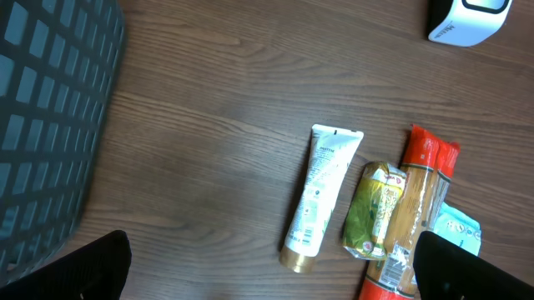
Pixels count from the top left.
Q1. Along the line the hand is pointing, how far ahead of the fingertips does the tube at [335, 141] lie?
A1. 11.1in.

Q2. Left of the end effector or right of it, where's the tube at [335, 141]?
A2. Right.

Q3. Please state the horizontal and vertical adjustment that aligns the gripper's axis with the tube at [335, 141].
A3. 3.8in to the right and 3.4in down.

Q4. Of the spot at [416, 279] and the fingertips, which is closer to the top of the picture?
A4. The fingertips.

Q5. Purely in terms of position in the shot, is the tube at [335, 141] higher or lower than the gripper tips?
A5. Higher.

